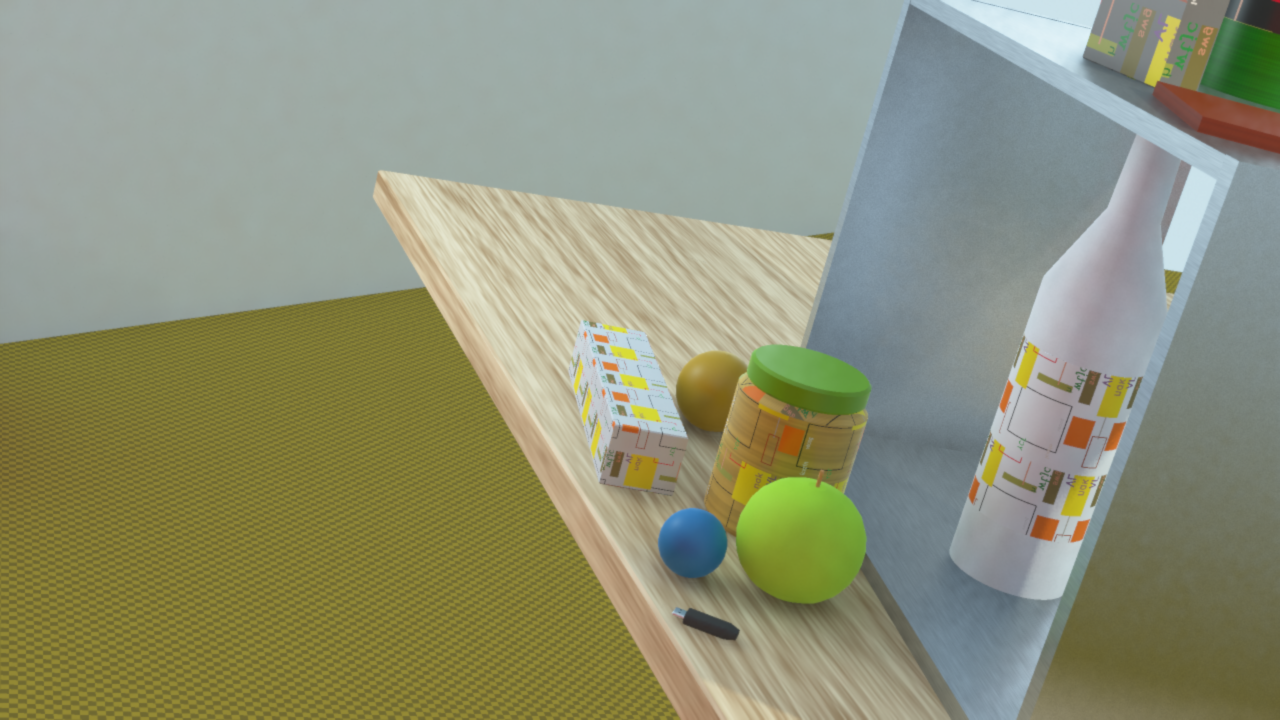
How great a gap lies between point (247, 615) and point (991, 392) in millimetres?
1677

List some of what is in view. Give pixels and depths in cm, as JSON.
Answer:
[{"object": "box", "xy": [626, 409], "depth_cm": 110.4}, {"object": "plug", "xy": [707, 623], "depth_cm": 93.4}]

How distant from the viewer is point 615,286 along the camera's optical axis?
1.491 m

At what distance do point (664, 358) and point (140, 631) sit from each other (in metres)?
1.469

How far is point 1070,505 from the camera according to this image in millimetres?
1040

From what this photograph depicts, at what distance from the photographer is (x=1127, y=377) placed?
1.016 metres

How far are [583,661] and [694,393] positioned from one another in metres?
1.662

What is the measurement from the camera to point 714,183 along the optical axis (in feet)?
17.170

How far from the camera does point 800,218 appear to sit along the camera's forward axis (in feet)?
18.870

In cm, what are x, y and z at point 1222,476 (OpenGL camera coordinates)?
(27.0, -5.4, -80.1)

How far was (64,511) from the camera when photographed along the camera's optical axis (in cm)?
281.9

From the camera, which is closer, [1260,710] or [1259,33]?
[1260,710]

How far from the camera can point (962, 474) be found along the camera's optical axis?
123.6 centimetres

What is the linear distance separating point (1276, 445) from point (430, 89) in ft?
11.231

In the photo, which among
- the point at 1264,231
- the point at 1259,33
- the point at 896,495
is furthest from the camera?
the point at 896,495

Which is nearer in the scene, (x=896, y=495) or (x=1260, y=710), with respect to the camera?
(x=1260, y=710)

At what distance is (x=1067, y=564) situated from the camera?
3.483ft

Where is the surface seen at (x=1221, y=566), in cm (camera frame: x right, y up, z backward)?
(27.5, -9.8, -82.0)
